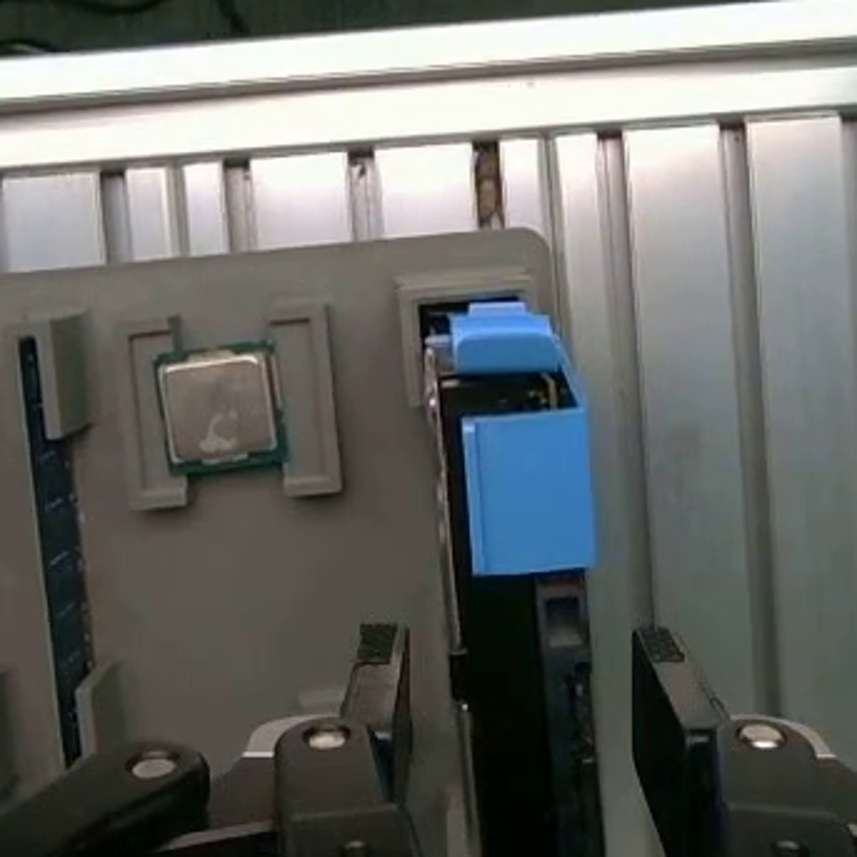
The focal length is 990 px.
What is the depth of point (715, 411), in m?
0.323
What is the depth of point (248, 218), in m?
0.320
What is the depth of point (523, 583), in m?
0.165
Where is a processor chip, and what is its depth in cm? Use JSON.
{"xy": [216, 396], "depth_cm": 29.9}
